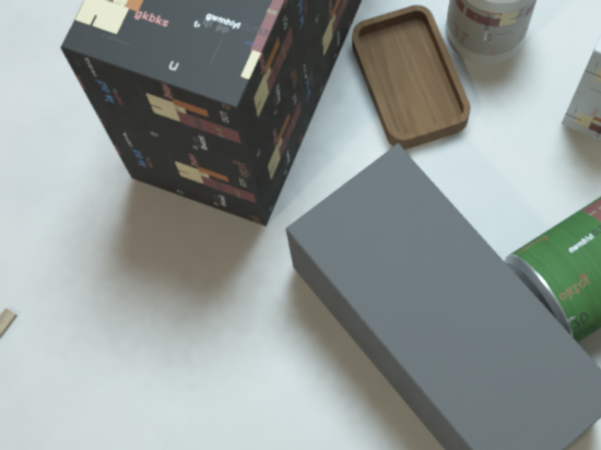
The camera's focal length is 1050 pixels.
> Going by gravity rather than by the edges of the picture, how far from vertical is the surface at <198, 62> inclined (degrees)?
90
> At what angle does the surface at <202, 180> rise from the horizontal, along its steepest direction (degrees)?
90
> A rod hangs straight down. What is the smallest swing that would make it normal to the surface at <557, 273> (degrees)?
6
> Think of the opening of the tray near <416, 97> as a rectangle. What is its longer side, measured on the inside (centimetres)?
9.3
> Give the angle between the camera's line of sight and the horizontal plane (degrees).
71
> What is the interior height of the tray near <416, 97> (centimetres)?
1.3
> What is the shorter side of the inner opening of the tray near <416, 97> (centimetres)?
5.4
